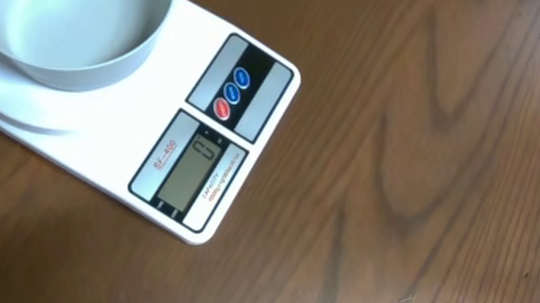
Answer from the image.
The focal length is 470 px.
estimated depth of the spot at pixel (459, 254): 35 centimetres.
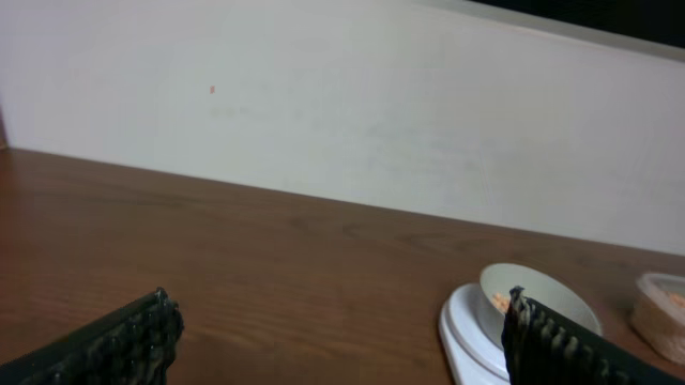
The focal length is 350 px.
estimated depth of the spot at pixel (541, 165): 66 centimetres.
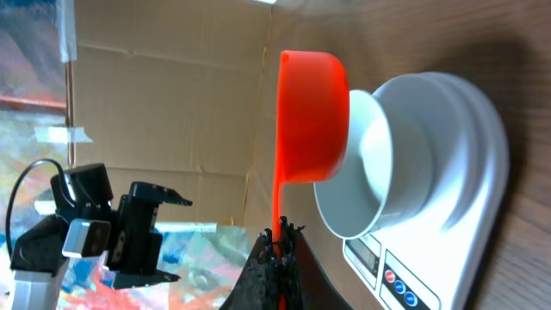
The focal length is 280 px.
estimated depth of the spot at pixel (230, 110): 100 centimetres.
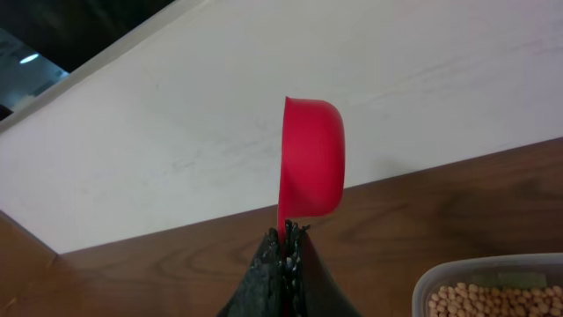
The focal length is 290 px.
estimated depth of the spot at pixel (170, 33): 41 centimetres.
